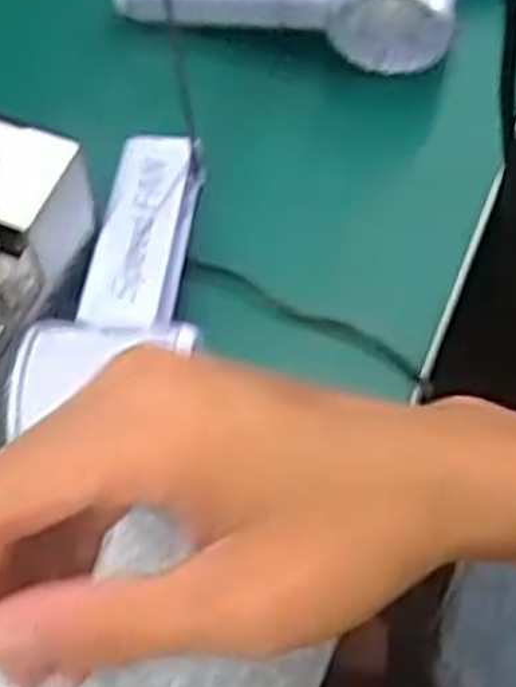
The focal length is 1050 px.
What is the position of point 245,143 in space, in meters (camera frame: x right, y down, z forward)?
(-0.006, -0.100, 0.518)

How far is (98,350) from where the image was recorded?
1.169 feet

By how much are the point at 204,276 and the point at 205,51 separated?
133mm

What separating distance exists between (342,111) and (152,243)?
14.8cm

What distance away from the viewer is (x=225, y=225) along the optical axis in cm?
54.6

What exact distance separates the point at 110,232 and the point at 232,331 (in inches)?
2.49

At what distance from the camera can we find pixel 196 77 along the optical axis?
0.502 metres

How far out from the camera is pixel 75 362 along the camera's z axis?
0.350 meters

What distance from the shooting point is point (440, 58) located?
461 millimetres

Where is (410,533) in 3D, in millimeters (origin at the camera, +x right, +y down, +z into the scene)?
(38, 47, 261)

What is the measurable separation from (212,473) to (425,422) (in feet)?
0.228

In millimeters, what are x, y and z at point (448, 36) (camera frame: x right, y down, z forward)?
(83, -134, 449)

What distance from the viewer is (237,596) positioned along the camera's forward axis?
242 millimetres

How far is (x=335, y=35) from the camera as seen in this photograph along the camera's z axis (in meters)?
0.464

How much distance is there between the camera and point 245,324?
0.419 metres

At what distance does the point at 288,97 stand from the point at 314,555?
0.991 feet

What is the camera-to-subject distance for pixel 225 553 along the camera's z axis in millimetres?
244
